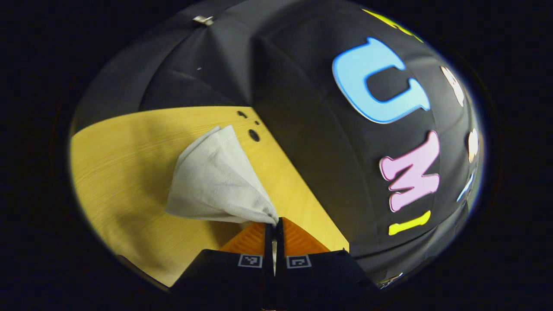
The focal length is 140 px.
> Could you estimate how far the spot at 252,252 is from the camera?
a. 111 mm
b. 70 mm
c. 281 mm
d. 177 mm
b.
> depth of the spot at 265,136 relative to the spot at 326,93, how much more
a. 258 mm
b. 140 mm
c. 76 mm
b.
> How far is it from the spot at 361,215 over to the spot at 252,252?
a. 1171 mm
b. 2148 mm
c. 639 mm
c.
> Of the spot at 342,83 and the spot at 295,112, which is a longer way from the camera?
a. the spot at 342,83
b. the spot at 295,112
b.
